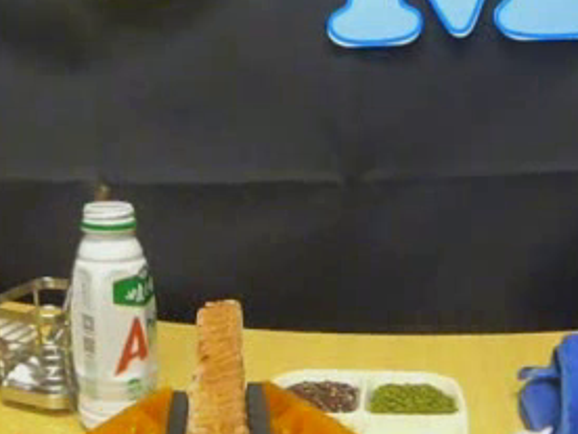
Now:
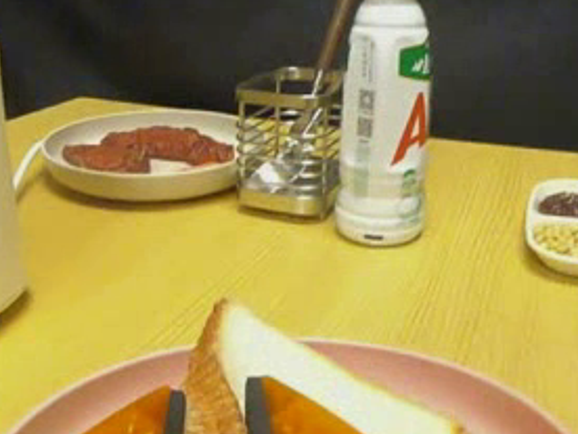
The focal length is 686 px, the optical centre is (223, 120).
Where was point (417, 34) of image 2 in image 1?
[131, 266]
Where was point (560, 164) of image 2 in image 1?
[311, 351]
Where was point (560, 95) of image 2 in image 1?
[329, 274]
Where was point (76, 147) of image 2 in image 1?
out of view
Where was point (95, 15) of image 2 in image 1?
out of view
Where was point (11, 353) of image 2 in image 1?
out of view
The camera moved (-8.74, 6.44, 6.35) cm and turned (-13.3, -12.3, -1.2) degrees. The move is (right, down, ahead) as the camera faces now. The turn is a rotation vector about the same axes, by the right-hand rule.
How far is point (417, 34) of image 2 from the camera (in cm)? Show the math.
Same point in image 1: (131, 266)
Lens distortion: too large to triangulate
Depth by eye ≈ 42.3 cm
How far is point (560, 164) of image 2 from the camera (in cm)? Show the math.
Same point in image 1: (311, 351)
Lens distortion: too large to triangulate
Depth by eye ≈ 60.6 cm
